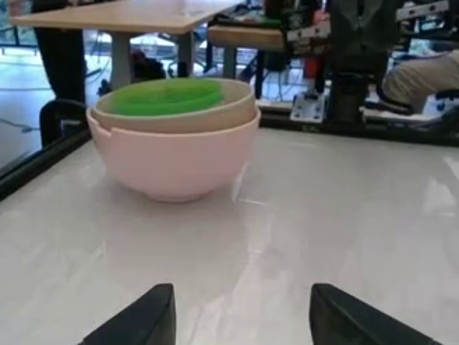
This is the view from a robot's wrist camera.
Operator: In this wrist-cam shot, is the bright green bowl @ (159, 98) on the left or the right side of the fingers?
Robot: left
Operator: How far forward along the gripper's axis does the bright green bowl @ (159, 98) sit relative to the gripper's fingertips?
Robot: 0.44 m
